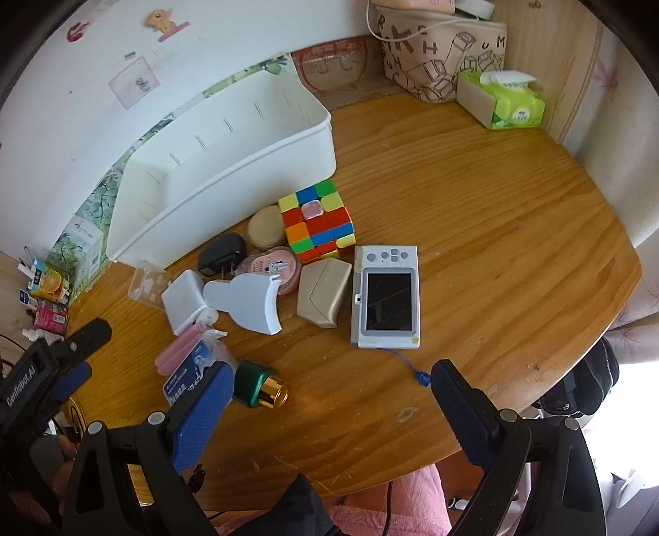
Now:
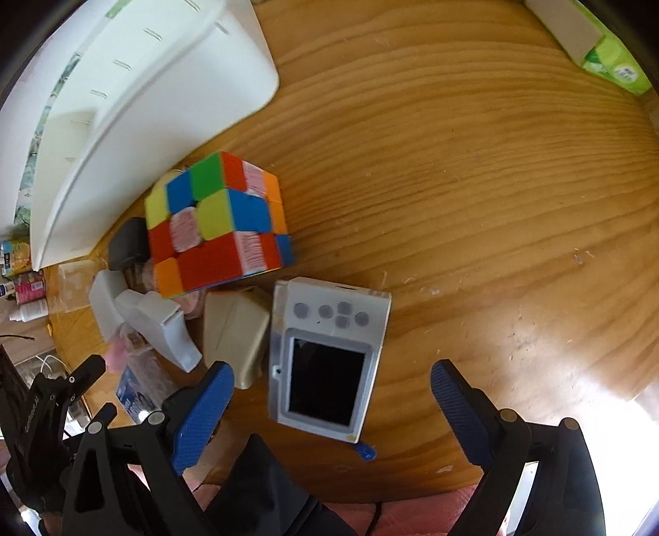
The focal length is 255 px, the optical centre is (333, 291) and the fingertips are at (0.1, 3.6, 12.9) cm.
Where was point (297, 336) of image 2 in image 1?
[370, 271]
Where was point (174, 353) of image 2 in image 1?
[266, 314]
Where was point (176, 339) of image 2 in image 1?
[270, 302]
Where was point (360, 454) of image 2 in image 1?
[421, 384]
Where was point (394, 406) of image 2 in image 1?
[436, 329]
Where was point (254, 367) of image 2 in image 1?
[341, 301]
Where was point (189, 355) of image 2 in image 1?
[274, 320]
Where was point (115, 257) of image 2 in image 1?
[212, 258]
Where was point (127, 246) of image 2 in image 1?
[227, 247]
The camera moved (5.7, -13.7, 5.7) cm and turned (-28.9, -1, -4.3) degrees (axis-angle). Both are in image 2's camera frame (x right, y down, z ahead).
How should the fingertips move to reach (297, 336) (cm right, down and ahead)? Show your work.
Match in image 1: (370, 271)
Lens distortion: small
Corrected for the turn = (370, 271) rotated by (28.9, 1, 4.3) degrees = (389, 127)
Shift in y = 127 - 336 = -209 px
Pixels from centre = 127 - 291 = -164 px
Depth = (focal length × move down - pixels from centre × move ahead) / shift = (255 × (-13.7) - (-164) × 5.7) / (-209) = (-3493.5 - (-934.8)) / (-209) = -2558.7 / (-209) = 12.2 cm
Right of the camera = (x - centre x) × depth / focal length = (297 - 333) × 12.2 / 255 = -1.7 cm
Down from the camera = (y - centre y) × depth / focal length = (336 - 291) × 12.2 / 255 = 2.2 cm
From the fingertips = (right, down, depth) - fingertips = (-1.7, 2.2, 12.2) - (0.1, 3.6, 12.9) = (-1.8, -1.4, -0.7) cm
Between the fingers? maybe
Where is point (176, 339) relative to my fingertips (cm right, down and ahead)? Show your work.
Match in image 1: (270, 302)
Lens distortion: large, but it mostly cancels out here
Corrected for the turn = (270, 302) rotated by (28.9, 1, 4.3) degrees = (272, 159)
Shift in y = 159 - 339 = -180 px
Pixels from centre = 159 - 291 = -132 px
Depth = (focal length × move down - pixels from centre × move ahead) / shift = (255 × (-13.7) - (-132) × 5.7) / (-180) = (-3493.5 - (-752.4)) / (-180) = -2741.1 / (-180) = 15.2 cm
Right of the camera ≈ -11.0 cm
Down from the camera ≈ 3.4 cm
From the fingertips = (right, down, depth) - fingertips = (-11.0, 3.4, 15.2) - (0.1, 3.6, 12.9) = (-11.1, -0.2, 2.3) cm
Between the fingers? no
